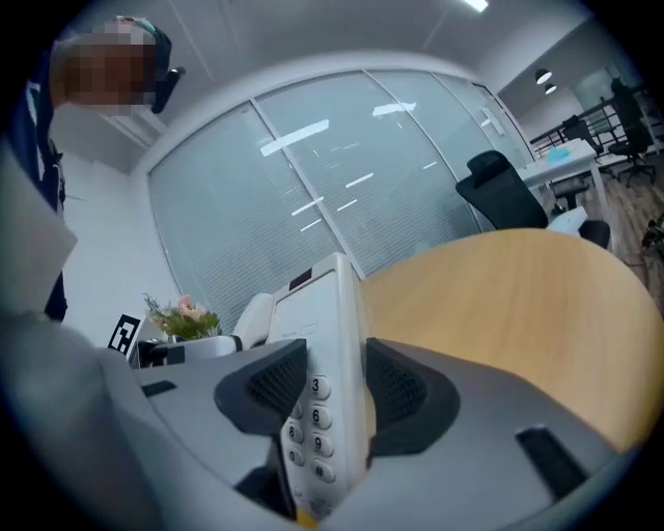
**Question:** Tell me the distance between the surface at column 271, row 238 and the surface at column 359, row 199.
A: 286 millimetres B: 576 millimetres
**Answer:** B: 576 millimetres

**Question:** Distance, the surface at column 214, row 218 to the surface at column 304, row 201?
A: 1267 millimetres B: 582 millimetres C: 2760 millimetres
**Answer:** B: 582 millimetres

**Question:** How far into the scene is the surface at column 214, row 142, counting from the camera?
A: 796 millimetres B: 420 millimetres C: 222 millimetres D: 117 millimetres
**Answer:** A: 796 millimetres

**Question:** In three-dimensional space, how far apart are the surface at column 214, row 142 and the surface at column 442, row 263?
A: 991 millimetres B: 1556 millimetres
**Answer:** B: 1556 millimetres

